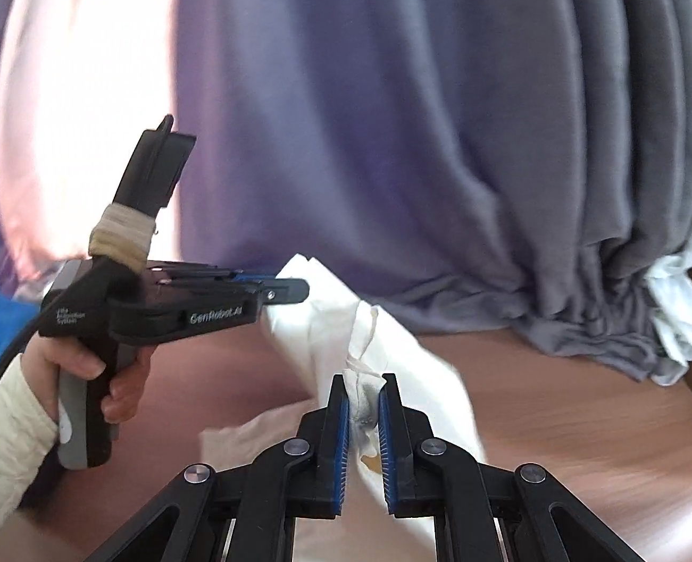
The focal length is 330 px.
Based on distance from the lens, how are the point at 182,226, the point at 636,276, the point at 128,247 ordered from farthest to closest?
1. the point at 182,226
2. the point at 636,276
3. the point at 128,247

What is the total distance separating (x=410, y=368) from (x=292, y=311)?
0.256 ft

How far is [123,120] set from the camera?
327 millimetres

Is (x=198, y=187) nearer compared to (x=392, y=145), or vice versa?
(x=392, y=145)

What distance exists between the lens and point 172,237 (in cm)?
47.0

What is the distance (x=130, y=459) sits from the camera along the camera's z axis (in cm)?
25.8

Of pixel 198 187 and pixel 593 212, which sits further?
pixel 198 187

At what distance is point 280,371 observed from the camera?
39.7cm

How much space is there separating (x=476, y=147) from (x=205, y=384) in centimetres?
44.3

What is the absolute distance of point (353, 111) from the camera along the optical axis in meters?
0.346

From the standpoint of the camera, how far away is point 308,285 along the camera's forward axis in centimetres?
20.3

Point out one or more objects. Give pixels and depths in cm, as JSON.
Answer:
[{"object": "grey curtain", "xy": [412, 141], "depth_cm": 34.1}, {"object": "wooden table", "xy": [598, 434], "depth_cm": 26.4}]

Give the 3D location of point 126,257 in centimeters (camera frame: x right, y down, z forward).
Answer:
(-9.6, -1.1, 11.9)

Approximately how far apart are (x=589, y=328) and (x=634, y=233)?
0.174 metres

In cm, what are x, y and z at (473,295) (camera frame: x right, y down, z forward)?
(19.2, 2.1, 46.9)

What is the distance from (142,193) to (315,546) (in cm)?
26.2

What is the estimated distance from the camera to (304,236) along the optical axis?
40.1 centimetres

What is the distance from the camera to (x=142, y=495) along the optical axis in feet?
0.728
